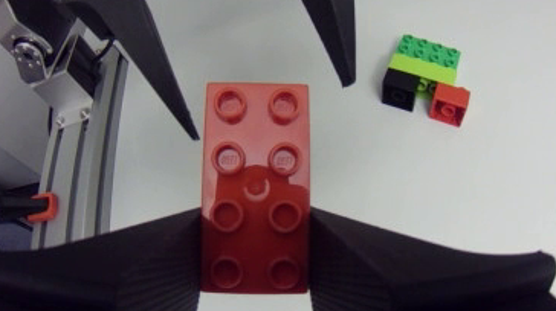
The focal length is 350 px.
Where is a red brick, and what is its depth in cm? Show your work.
Position in the image: (260, 165)
Edge pixels: (255, 84), (255, 293)
Span in pixels = 293 - 84 = 209 px
Physical span ≈ 6.1 cm
Depth = focal length × physical span / span in pixels = 350 × 6.1 / 209 = 10.2 cm
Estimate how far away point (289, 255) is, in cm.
9.1
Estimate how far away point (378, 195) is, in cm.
26.8
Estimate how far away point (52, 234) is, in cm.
28.1
